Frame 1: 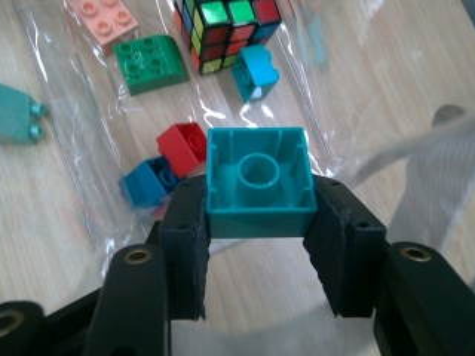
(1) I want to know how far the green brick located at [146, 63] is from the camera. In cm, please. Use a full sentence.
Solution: From where the picture was taken, the green brick located at [146, 63] is about 22.6 cm away.
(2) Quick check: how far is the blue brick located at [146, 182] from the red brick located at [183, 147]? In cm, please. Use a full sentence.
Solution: In the real scene, the blue brick located at [146, 182] and the red brick located at [183, 147] are separated by 3.3 cm, point to point.
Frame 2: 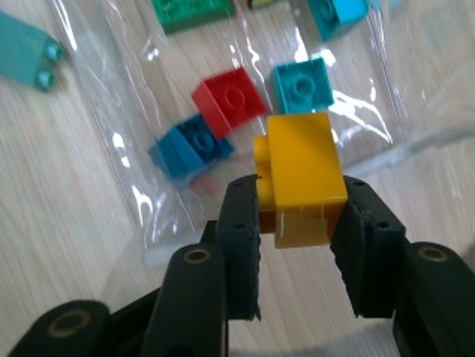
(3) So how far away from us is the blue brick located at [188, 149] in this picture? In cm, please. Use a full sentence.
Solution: The blue brick located at [188, 149] has a depth from the camera of 18.2 cm.
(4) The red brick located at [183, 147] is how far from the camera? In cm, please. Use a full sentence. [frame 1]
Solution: The red brick located at [183, 147] sits 21.2 cm from the camera.
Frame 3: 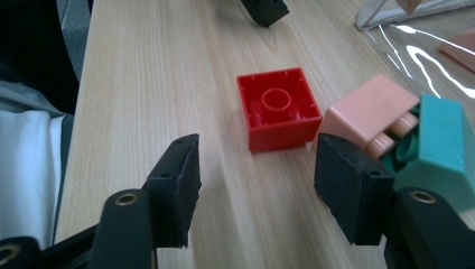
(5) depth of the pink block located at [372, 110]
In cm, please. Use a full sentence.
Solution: From the lens, the pink block located at [372, 110] is about 9.2 cm away.
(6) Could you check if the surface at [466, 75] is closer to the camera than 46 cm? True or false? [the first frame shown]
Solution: True
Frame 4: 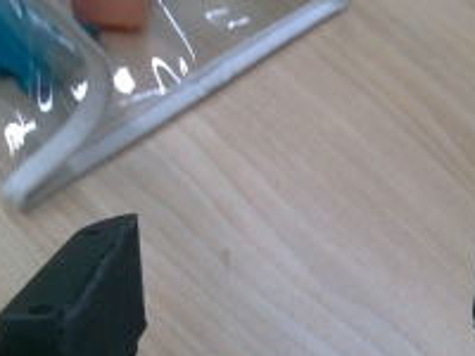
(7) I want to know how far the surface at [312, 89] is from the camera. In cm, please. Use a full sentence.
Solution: The surface at [312, 89] sits 25.0 cm from the camera.
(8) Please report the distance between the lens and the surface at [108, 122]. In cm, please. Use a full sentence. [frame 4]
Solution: The estimated depth of the surface at [108, 122] from the camera is 21.8 cm.
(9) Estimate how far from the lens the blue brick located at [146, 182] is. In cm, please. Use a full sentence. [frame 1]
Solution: As far as I can tell, the blue brick located at [146, 182] is 20.7 cm from the camera.
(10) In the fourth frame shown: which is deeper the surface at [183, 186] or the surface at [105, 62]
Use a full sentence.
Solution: Seen from the camera, of the surface at [183, 186] and the surface at [105, 62] the further one is the surface at [183, 186].
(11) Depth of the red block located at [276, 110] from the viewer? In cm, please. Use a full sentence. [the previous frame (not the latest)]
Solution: In camera coordinates, the red block located at [276, 110] has a depth of 10.6 cm.
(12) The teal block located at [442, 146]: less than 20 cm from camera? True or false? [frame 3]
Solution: True
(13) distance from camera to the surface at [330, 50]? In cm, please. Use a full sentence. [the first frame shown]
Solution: Along the camera's viewing axis, the surface at [330, 50] is 29.2 cm out.
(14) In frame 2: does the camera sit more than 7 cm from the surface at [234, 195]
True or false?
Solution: True
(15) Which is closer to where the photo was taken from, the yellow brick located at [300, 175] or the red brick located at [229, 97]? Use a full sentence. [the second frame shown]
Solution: Looking at the yellow brick located at [300, 175] and the red brick located at [229, 97], what sits nearer the lens is the yellow brick.
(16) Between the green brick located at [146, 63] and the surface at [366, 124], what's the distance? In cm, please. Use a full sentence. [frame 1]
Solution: The segment joining the green brick located at [146, 63] and the surface at [366, 124] has a length of 19.3 cm.
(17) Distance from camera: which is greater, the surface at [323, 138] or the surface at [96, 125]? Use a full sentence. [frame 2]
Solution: As for the surface at [323, 138] and the surface at [96, 125], the farther away is the surface at [96, 125].
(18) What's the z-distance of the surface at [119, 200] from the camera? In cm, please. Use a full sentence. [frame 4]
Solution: The z-distance from the camera to the surface at [119, 200] is 20.1 cm.
